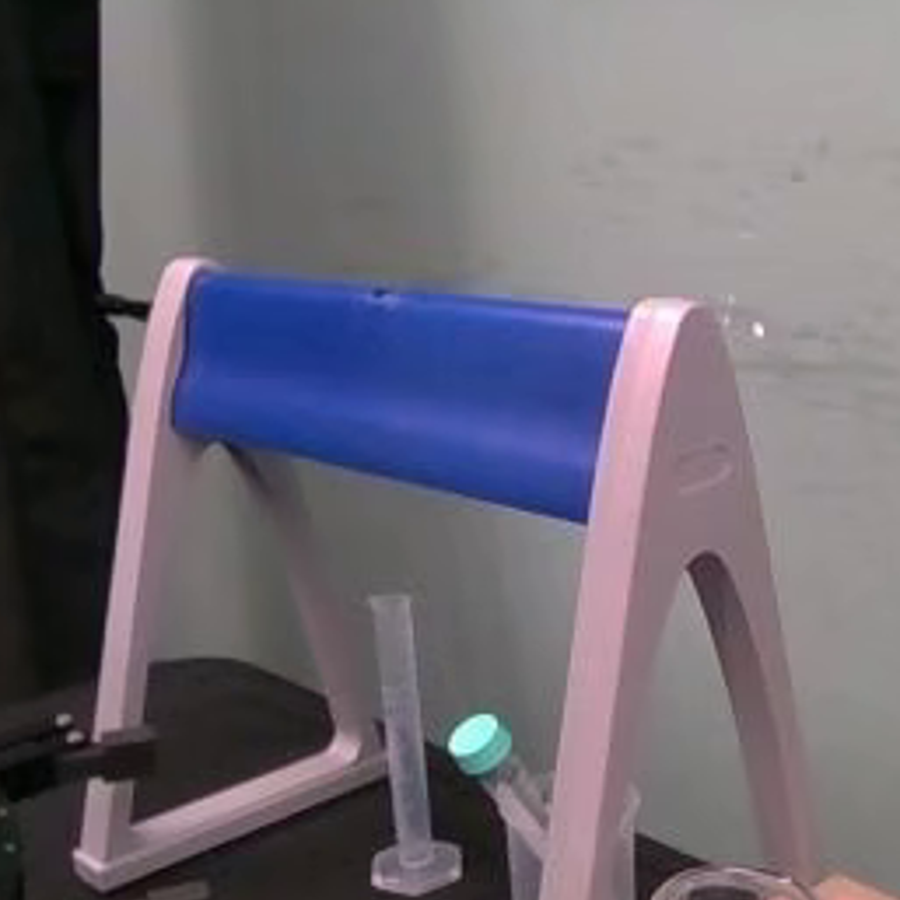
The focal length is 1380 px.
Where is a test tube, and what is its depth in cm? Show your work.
Location: (418, 866)
Opposite edges: (413, 642), (417, 894)
Apparent size = √((417 − 413)² + (894 − 642)²) = 252 px
Actual size ≈ 11.5 cm
Distance from the camera = focal length × actual size / apparent size = 1380 × 11.5 / 252 = 63.0 cm
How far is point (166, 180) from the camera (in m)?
1.320
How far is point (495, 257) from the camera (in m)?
1.026
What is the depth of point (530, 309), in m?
0.461
